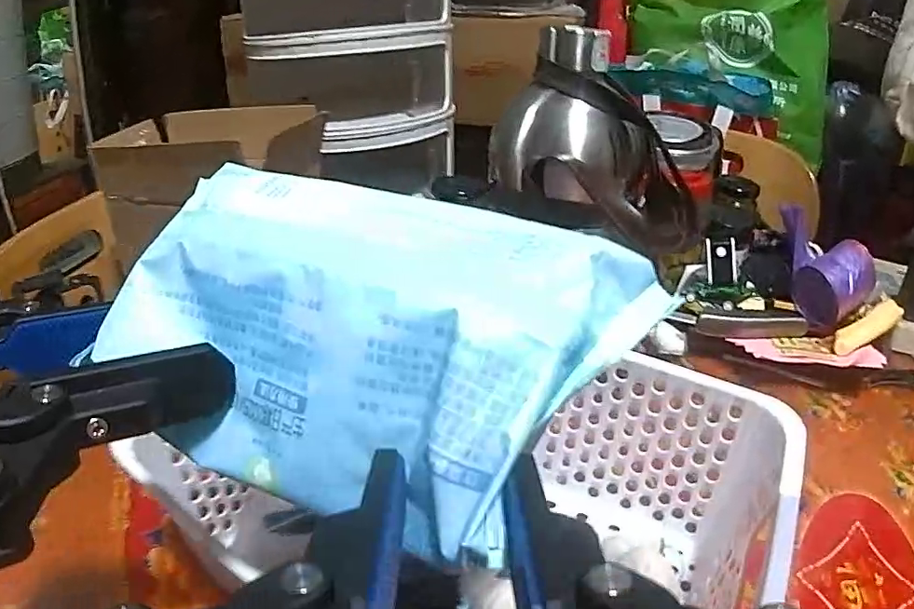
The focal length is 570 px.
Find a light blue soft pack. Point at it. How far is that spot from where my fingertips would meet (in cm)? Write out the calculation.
Where the fingertips would meet: at (454, 474), depth ≈ 12.9 cm
Light blue soft pack: at (433, 331), depth ≈ 11.9 cm
Forward = object depth - fingertip depth = 11.9 - 12.9 = -1.0 cm
Right of the fingertips ≈ -0.4 cm
Down from the fingertips ≈ -3.4 cm
Total distance = √(forward² + right² + down²) = √((-1.0)² + (-0.4)² + (-3.4)²) = 3.6 cm
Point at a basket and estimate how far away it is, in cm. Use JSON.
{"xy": [691, 462], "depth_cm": 30.8}
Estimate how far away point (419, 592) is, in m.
0.274
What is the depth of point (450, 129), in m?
0.648
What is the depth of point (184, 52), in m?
1.012
